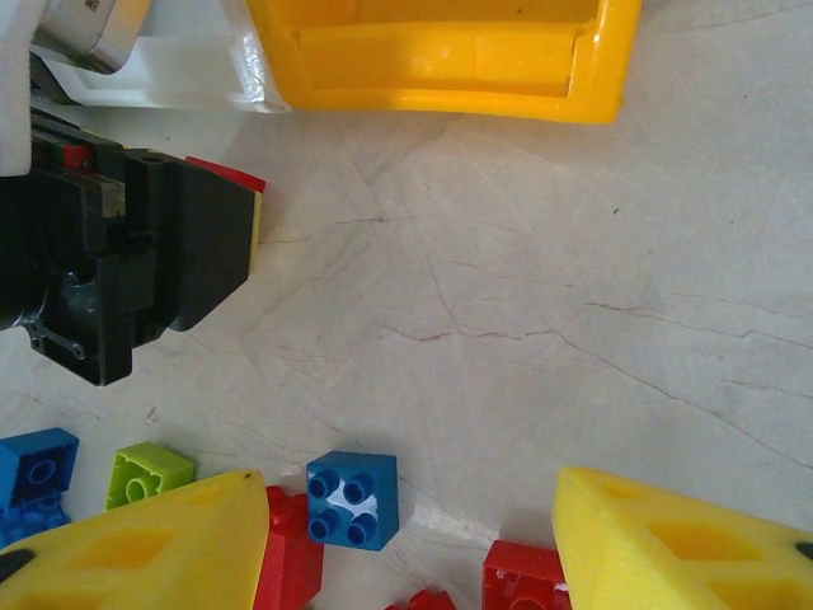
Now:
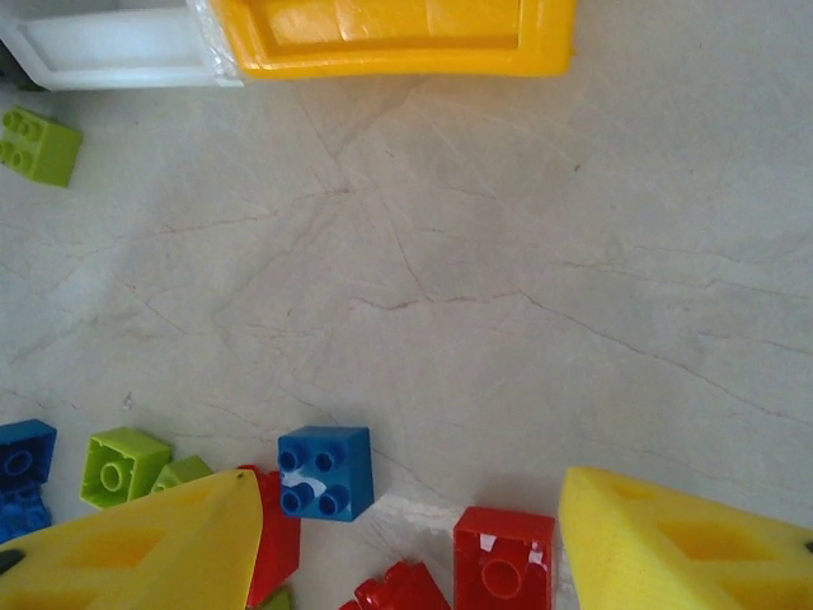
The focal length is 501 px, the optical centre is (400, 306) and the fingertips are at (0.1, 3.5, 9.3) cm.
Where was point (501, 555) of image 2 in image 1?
[530, 593]
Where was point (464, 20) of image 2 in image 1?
[513, 68]
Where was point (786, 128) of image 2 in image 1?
out of view
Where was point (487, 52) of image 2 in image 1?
[535, 99]
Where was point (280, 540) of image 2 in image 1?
[304, 564]
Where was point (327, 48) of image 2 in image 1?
[372, 84]
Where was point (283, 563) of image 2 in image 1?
[307, 586]
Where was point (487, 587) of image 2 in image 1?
out of view
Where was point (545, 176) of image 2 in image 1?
[583, 217]
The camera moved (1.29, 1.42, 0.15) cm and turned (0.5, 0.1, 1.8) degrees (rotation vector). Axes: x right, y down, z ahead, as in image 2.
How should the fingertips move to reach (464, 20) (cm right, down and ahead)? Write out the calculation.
Same point in image 1: (513, 68)
Lens distortion: small
Corrected for the turn = (513, 68) rotated by (-0.5, -0.1, -1.8) degrees = (504, 70)
Shift in y = 70 − 20 = 50 px
Pixels from centre = 70 − 306 = -236 px
Depth = (focal length × move down − pixels from centre × move ahead) / shift = (501 × 1.42 − (-236) × 0.15) / 50 = (711.42 − (-35.4)) / 50 = 746.82 / 50 = 14.9 cm
Right of the camera = (x − centre x) × depth / focal length = (464 − 400) × 14.9 / 501 = 1.9 cm
Down from the camera = (y − centre y) × depth / focal length = (20 − 306) × 14.9 / 501 = -8.5 cm
From the fingertips = (right, down, depth) − fingertips = (1.9, -8.5, 14.9) − (0.1, 3.5, 9.3) = (1.8, -12.0, 5.6) cm
If I closed now, would that point be between the fingertips? no
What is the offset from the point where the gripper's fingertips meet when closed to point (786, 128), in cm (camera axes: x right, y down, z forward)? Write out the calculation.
Same point in image 1: out of view, so can't triangulate
Depth ≈ 15.2 cm
Right of the camera ≈ 11.9 cm
Down from the camera ≈ -5.5 cm
From the fingertips = (right, down, depth) − fingertips = (11.9, -5.5, 15.2) − (0.1, 3.5, 9.3) = (11.8, -9.0, 5.9) cm
If I closed now, would that point be between the fingertips? no
